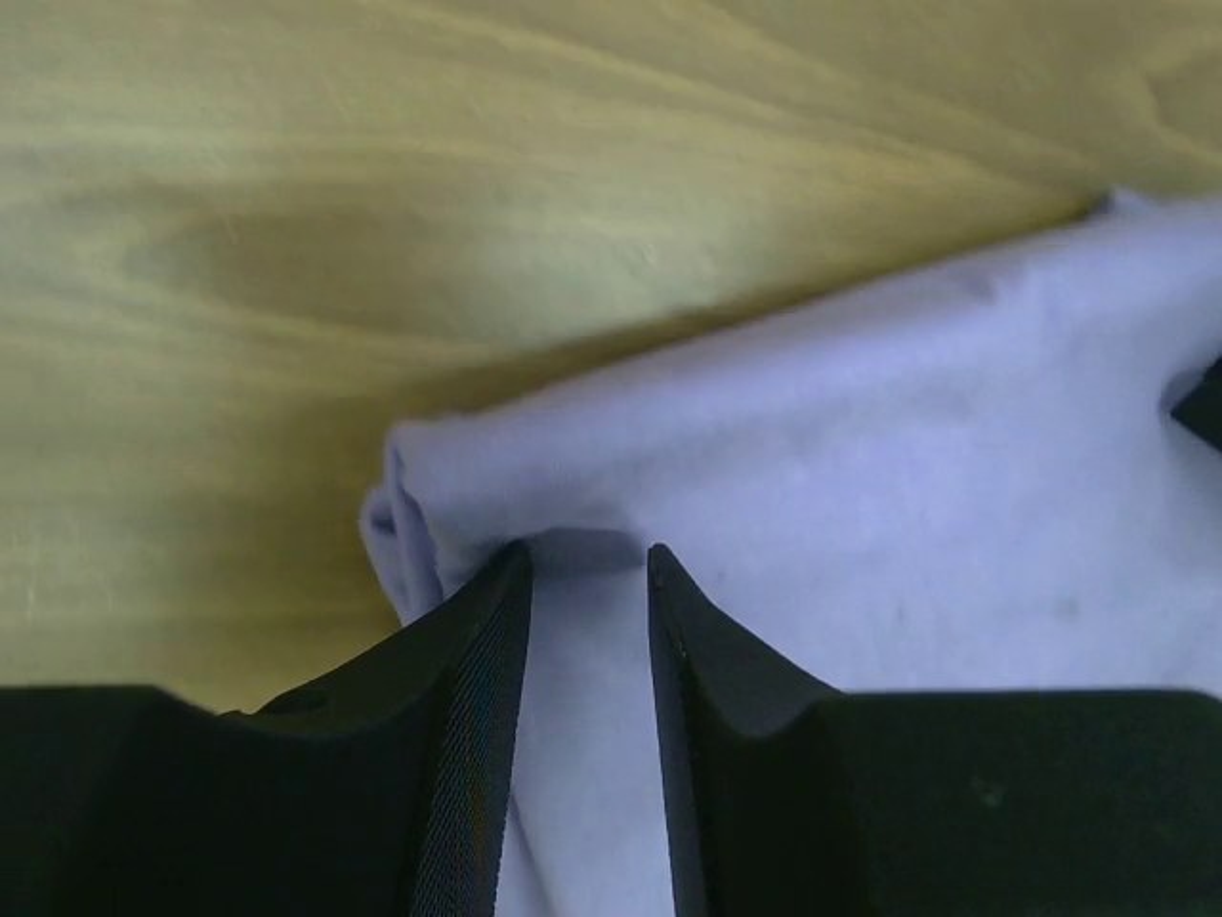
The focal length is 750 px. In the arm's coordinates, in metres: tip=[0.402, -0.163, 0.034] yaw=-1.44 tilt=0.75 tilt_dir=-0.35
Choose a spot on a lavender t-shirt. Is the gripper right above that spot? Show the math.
Lavender t-shirt: pixel (860, 478)
Spot straight below the gripper: (572, 551)
Gap right in the image ≈ 0.070 m
Gap up in the image ≈ 0.009 m
Image right, in the arm's axes = (cos(yaw), sin(yaw)) = (cos(-1.44), sin(-1.44)) = (0.130, -0.991)
Image up, in the arm's axes = (-sin(yaw), cos(yaw)) = (0.991, 0.130)
Move = gap right · image right + gap up · image up = 0.070 · (0.130, -0.991) + 0.009 · (0.991, 0.130) = (0.018, -0.068) m
Target = tip + move = (0.402, -0.163) + (0.018, -0.068) = (0.420, -0.231) m
Length of the move = √(0.018² + (-0.068)²) = 0.070 m
Lined up (within 0.02 m)? 0.070 ≥ 0.02, so no
